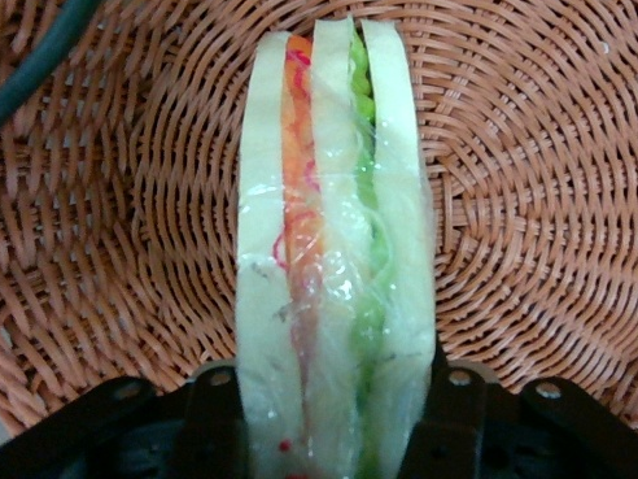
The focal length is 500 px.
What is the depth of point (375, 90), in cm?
14.5
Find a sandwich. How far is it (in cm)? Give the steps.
Pixel: (330, 284)
Edges: (237, 247), (433, 247)
Size in pixels = 433 − 237 = 196 px
Real size ≈ 4.8 cm
Depth = focal length × real size ÷ size in pixels = 500 × 4.8 ÷ 196 = 12.2 cm
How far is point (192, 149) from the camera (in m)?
0.19
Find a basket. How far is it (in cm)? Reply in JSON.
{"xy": [597, 117], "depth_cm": 18.1}
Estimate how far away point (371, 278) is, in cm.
11.9
